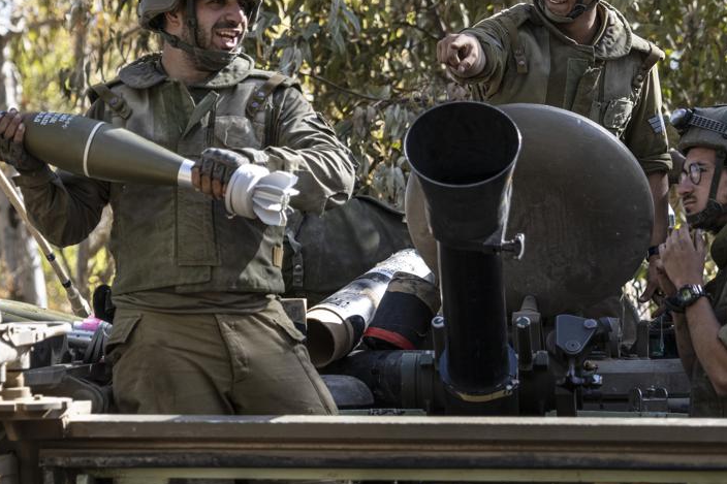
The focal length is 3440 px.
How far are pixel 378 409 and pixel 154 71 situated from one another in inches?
55.4

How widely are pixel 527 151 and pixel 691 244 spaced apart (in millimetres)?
835

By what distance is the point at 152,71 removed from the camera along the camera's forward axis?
1128 centimetres

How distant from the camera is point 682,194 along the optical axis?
11.1 m

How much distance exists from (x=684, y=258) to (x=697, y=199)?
55 cm

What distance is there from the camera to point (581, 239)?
1133cm

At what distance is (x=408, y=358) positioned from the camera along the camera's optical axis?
35.2 ft

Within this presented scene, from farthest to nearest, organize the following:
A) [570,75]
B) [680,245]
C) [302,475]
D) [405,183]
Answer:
[405,183]
[570,75]
[680,245]
[302,475]

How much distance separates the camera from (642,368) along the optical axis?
38.4 feet

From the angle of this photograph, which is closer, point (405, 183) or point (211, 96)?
point (211, 96)

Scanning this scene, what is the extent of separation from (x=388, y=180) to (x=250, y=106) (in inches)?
344

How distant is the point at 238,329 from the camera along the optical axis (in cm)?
1067

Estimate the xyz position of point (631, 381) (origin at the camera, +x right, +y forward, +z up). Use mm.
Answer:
(906, 11627, -471)

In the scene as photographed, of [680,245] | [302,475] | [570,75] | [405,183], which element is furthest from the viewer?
[405,183]

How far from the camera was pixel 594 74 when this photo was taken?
12737 mm

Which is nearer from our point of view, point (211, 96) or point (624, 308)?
point (211, 96)

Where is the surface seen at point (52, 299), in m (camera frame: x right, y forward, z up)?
(-4.03, 44.61, -0.75)

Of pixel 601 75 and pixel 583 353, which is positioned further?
pixel 601 75

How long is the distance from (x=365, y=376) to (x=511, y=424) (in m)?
3.67

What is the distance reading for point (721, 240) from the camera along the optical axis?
35.1ft

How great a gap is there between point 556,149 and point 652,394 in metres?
0.94

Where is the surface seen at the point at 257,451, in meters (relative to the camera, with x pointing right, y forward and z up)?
(-0.26, 8.58, -0.52)

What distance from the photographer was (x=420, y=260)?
13.0m
